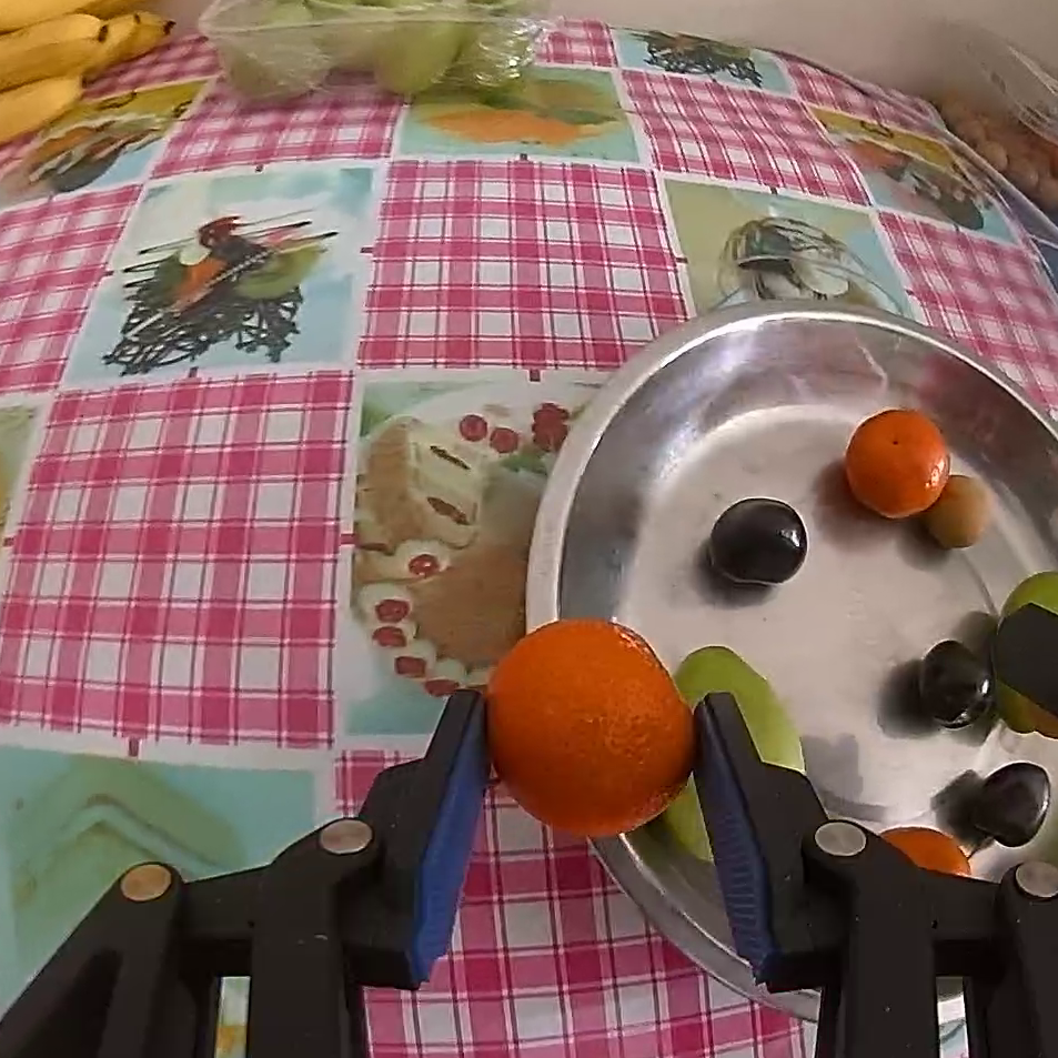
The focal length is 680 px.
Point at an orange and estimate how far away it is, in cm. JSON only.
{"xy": [586, 721], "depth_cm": 10.5}
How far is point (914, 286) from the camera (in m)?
0.292
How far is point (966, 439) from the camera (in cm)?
23.9
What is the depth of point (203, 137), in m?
0.265
